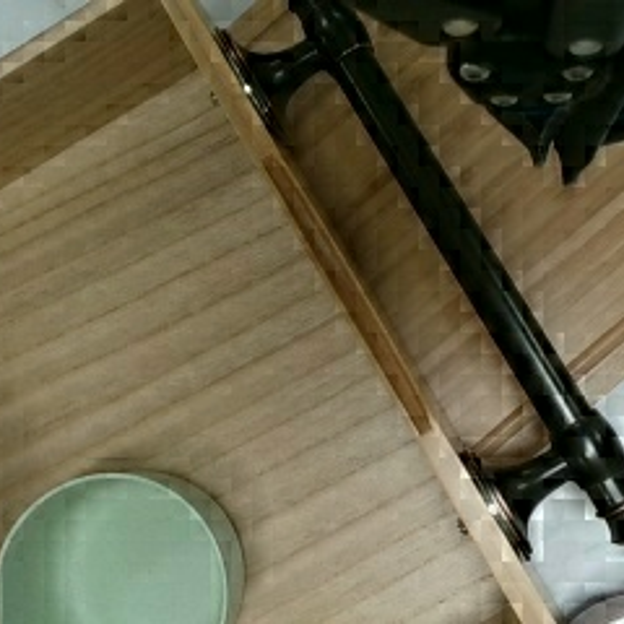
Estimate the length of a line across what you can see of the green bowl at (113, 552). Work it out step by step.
True size ≈ 10.9 cm
Edges: (1, 547), (240, 547)
Size in pixels = 240 - 1 = 239 px
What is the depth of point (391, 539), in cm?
41.8
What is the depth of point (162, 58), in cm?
42.2
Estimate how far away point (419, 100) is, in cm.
44.8
